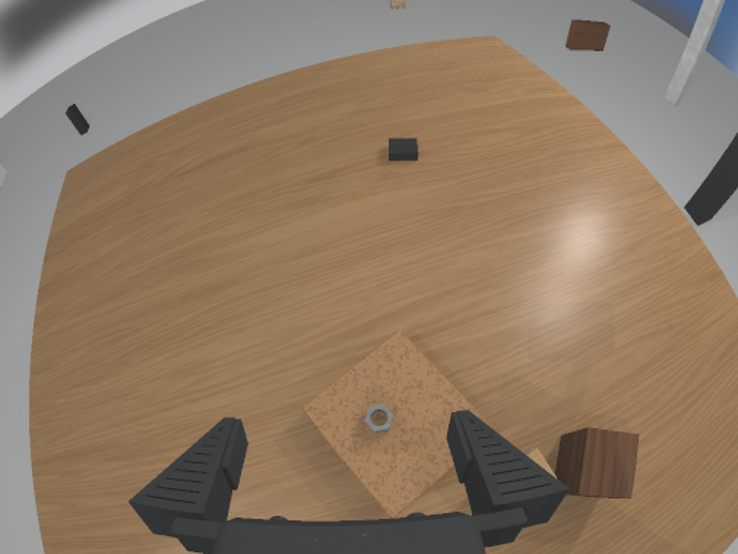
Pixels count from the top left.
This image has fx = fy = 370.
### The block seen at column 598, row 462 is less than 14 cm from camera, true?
nope

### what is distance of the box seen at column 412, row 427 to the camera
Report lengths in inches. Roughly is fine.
9 in

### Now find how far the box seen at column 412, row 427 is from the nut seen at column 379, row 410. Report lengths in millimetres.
25 mm

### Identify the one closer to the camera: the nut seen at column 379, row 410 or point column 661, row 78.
the nut seen at column 379, row 410

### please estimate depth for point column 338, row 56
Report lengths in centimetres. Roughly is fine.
176 cm

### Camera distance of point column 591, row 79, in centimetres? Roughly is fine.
161 cm

